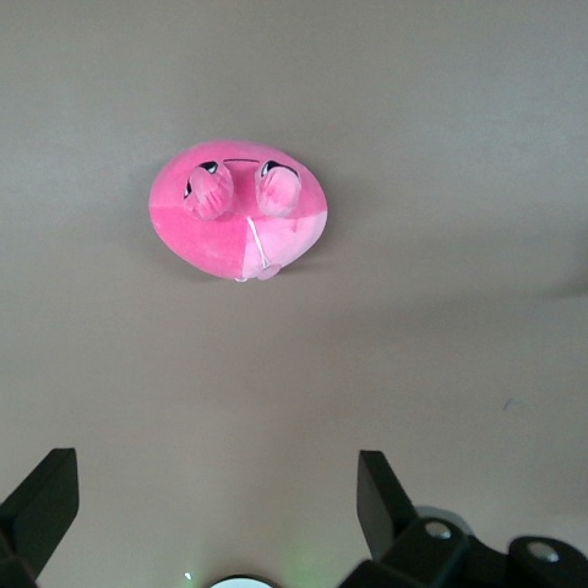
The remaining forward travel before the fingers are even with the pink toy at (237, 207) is 29.2 centimetres.
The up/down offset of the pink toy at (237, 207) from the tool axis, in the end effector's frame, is 12.3 centimetres up.
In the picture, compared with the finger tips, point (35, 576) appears lower.
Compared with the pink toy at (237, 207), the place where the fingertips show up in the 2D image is lower.
